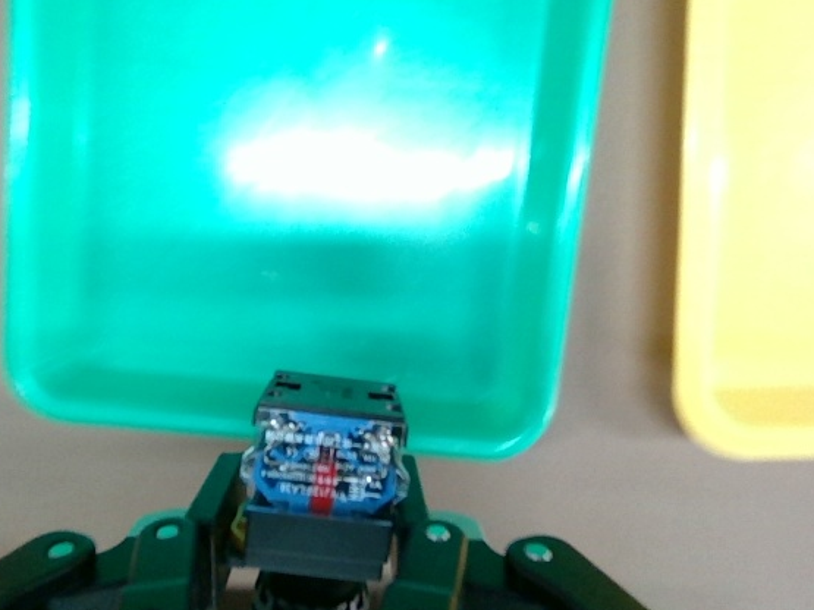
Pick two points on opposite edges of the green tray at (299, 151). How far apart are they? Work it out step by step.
Physical size ≈ 25.2 cm
Opposite edges: (7, 182), (582, 193)
Apparent size = √((582 - 7)² + (193 - 182)²) = 575 px
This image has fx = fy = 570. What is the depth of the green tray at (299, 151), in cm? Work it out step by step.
Depth = focal length × physical size / apparent size = 570 × 25.2 / 575 = 25.0 cm
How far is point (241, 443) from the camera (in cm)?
28.7
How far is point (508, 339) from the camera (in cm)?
27.8
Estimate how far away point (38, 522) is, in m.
0.293
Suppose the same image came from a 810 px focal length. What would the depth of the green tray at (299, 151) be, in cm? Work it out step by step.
Depth = focal length × physical size / apparent size = 810 × 25.2 / 575 = 35.5 cm
